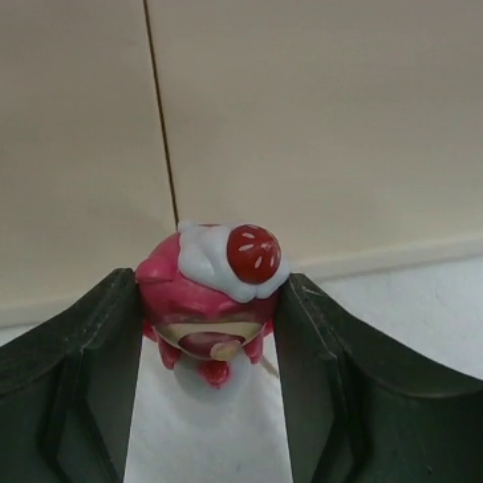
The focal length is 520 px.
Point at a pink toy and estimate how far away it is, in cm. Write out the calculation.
Location: (210, 281)
Opposite edges: (136, 275), (271, 318)
Size in pixels = √((271 - 136)² + (318 - 275)²) = 142 px
Actual size ≈ 3.6 cm
Depth = focal length · actual size / size in pixels = 520 · 3.6 / 142 = 13.2 cm
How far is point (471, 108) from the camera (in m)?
0.24
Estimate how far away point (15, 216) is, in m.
0.20
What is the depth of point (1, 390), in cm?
6.1
